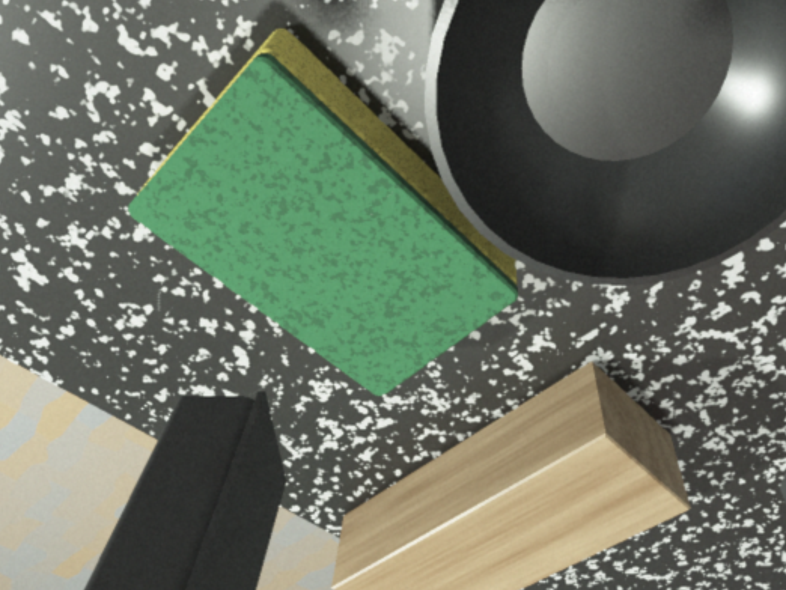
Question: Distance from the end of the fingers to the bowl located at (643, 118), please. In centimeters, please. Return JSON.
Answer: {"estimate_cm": 14.9}

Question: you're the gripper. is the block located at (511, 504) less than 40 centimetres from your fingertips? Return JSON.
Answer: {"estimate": true}

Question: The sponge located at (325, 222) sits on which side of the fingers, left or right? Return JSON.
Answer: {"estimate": "left"}

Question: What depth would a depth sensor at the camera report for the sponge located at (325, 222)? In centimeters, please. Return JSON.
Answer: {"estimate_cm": 22.7}

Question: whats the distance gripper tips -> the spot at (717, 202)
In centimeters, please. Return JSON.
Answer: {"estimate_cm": 14.5}

